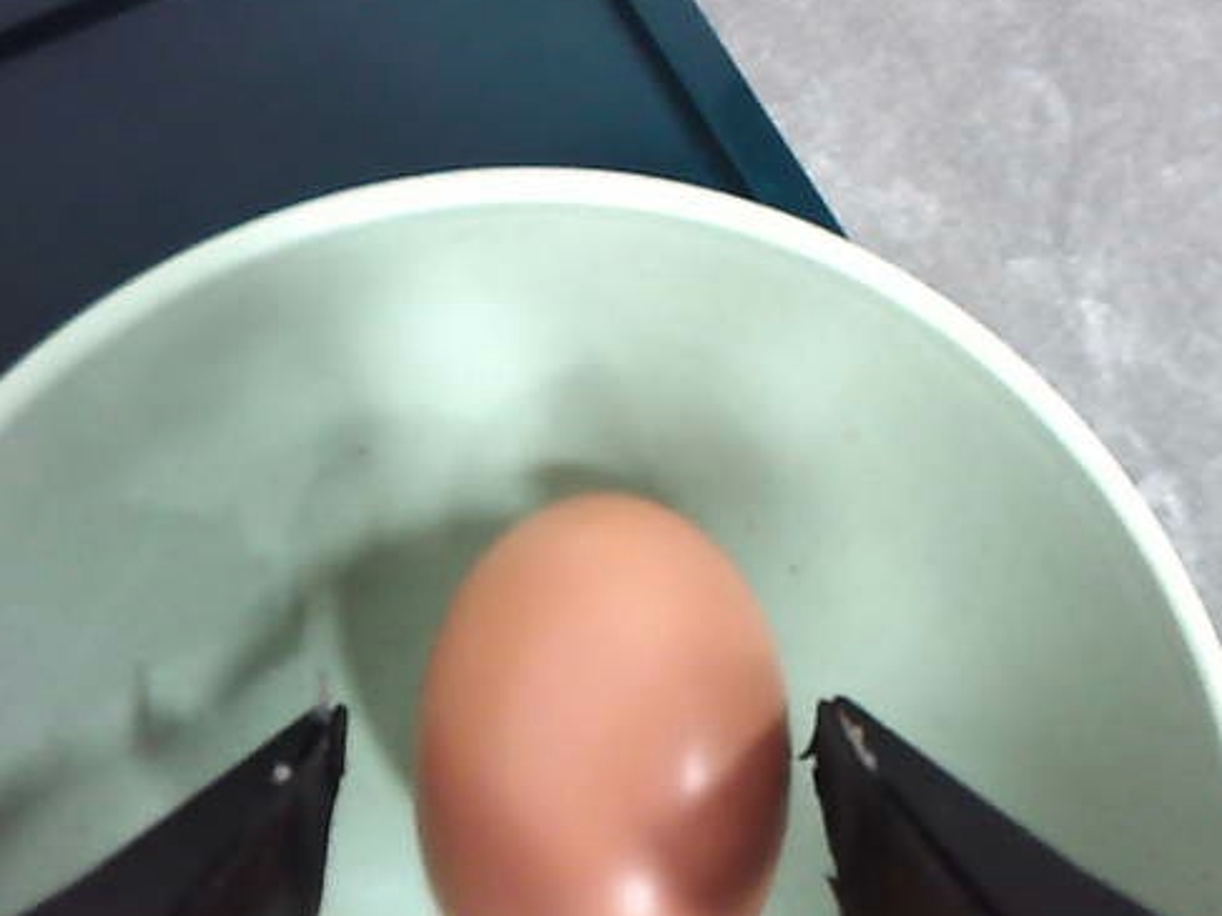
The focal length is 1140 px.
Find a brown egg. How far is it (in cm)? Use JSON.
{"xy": [605, 761], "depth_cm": 10.9}
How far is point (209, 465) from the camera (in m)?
0.12
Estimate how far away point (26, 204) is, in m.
0.16
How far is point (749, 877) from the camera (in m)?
0.11
